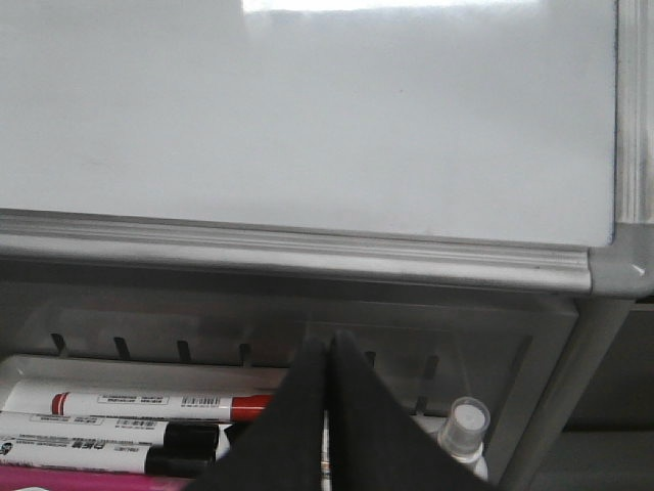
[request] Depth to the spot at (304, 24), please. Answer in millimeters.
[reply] 219
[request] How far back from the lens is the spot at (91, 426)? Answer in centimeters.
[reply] 29.7
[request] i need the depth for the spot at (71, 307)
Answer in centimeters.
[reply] 29.3
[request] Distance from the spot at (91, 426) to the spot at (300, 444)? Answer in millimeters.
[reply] 276
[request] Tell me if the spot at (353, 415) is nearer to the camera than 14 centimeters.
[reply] yes
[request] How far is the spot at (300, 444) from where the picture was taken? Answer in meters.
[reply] 0.072
